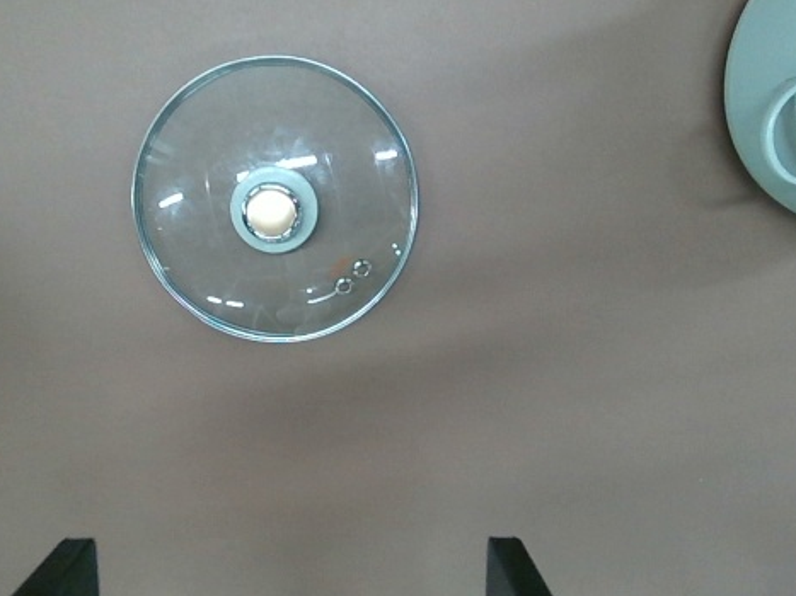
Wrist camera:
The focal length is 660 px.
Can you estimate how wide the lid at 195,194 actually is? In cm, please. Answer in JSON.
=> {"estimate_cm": 24}
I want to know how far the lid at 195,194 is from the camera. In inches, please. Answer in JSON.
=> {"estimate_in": 22}
